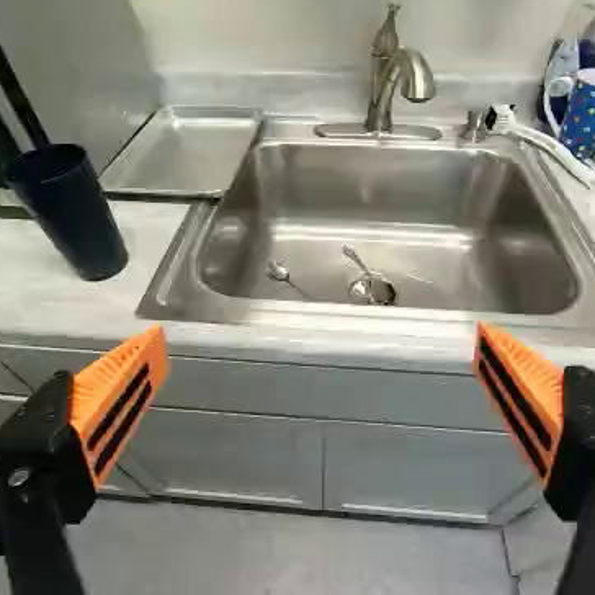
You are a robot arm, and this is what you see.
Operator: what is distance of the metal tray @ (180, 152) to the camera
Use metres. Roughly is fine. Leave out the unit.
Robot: 0.71
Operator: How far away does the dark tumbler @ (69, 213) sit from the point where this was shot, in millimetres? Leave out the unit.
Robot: 419
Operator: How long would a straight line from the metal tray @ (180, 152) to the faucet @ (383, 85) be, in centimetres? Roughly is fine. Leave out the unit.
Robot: 38
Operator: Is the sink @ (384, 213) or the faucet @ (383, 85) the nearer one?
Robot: faucet
